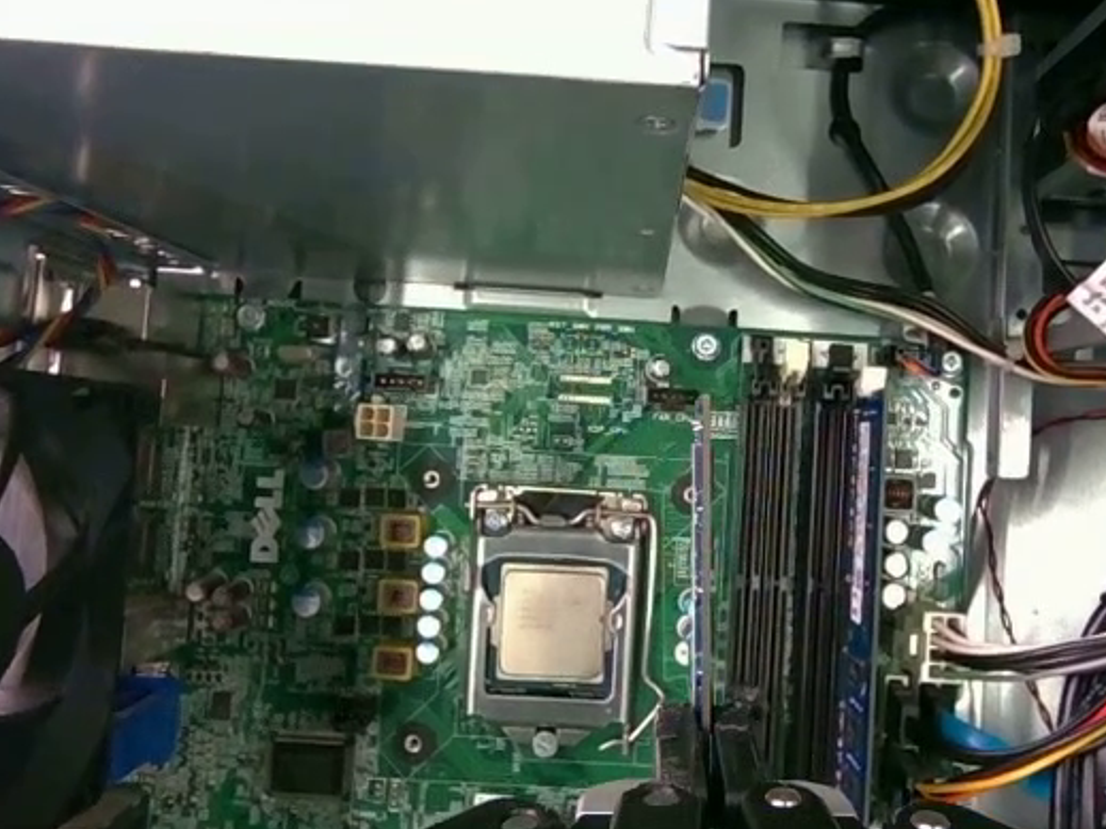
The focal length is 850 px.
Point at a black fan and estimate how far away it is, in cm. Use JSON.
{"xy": [52, 437], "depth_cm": 17.1}
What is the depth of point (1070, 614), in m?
0.262
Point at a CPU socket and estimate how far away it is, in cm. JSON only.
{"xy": [563, 555], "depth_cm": 23.8}
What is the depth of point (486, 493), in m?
0.240
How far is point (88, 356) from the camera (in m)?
0.203
